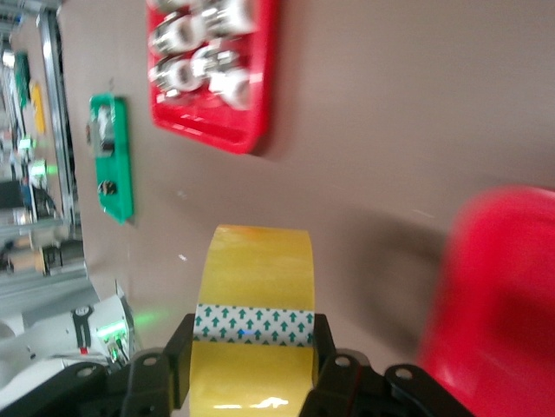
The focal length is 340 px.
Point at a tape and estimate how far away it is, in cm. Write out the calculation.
Pixel: (257, 265)
Endpoints: (198, 321), (309, 321)
Span in pixels = 309 - 198 = 111 px
Real span ≈ 4.5 cm
Depth = focal length × real span / span in pixels = 340 × 4.5 / 111 = 13.8 cm
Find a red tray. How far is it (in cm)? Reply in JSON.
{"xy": [199, 116], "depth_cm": 51.8}
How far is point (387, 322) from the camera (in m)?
0.302
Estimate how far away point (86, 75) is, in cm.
109.9
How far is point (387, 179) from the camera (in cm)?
28.2
